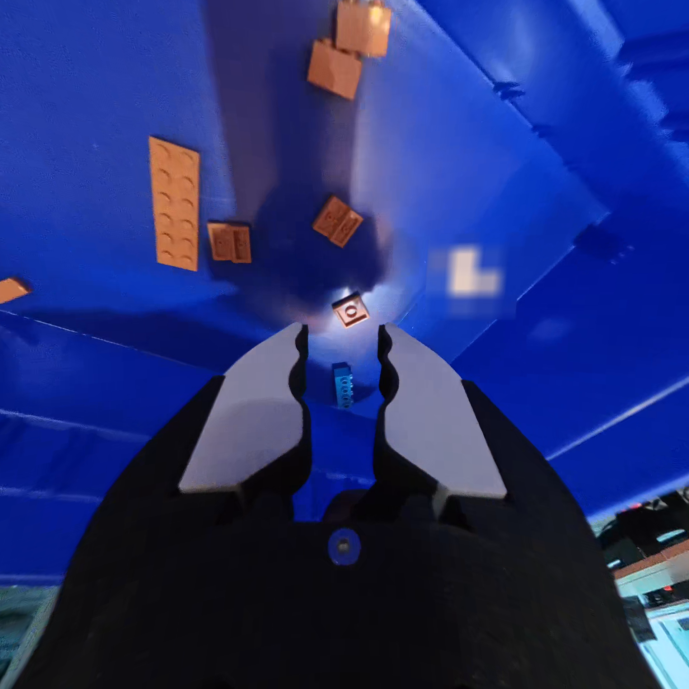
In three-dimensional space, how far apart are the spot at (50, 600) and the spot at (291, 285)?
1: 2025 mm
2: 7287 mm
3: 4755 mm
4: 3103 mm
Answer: 4
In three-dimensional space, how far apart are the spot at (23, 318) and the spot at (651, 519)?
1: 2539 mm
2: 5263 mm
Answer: 1
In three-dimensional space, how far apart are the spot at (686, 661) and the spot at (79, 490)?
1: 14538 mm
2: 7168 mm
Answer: 2
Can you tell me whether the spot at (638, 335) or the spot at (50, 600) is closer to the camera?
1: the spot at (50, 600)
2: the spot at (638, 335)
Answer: 2
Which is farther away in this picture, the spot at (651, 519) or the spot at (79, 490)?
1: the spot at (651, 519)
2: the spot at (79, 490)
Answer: 1
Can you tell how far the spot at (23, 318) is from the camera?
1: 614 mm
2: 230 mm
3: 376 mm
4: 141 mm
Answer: 4
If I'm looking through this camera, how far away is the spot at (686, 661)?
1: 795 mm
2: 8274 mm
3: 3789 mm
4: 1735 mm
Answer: 3
